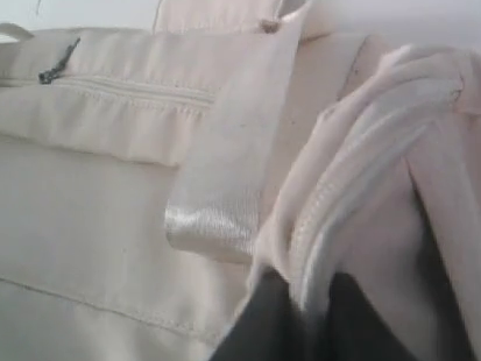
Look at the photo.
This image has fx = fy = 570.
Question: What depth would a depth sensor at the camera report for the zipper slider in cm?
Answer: 31.4cm

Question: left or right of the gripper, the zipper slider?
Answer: Left

